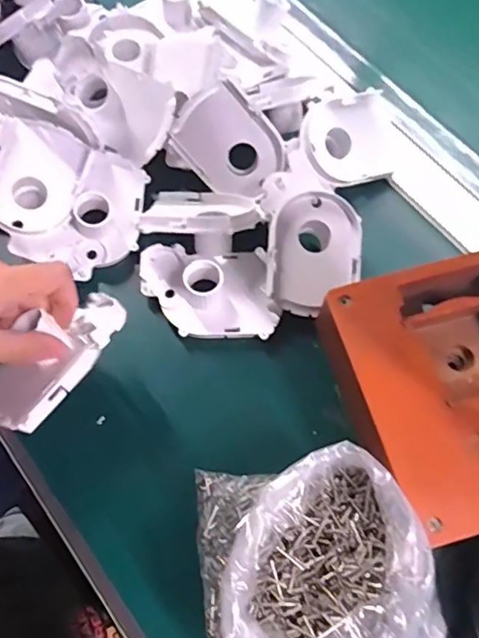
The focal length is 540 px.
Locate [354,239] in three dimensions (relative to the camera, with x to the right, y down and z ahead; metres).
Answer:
(0.081, -0.056, 0.392)

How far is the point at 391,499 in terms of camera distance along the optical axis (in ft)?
0.904

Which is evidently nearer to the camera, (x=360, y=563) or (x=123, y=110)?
(x=360, y=563)

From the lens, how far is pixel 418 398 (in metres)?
0.302

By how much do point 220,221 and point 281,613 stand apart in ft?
0.779

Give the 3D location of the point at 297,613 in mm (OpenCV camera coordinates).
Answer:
(29, 150, 267)

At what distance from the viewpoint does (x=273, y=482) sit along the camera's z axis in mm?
282

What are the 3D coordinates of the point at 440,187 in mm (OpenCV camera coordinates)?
(159, -104, 445)

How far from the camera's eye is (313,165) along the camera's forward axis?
0.410 metres

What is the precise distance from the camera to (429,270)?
0.333 m

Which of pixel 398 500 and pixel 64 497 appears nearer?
pixel 398 500

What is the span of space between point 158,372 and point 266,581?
0.158m

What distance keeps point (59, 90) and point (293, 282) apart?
0.235 m

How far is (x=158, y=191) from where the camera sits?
1.405 ft

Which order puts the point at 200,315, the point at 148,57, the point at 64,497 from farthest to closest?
the point at 148,57, the point at 200,315, the point at 64,497

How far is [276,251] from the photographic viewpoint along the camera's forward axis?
385mm

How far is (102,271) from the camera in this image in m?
0.401

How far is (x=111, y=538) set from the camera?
345 mm

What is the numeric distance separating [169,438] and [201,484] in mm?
44

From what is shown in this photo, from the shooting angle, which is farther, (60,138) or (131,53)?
(131,53)

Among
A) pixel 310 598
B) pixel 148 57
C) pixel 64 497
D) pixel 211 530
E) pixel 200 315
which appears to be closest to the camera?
pixel 310 598

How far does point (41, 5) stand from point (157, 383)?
301 mm

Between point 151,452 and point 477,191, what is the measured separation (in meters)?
0.323
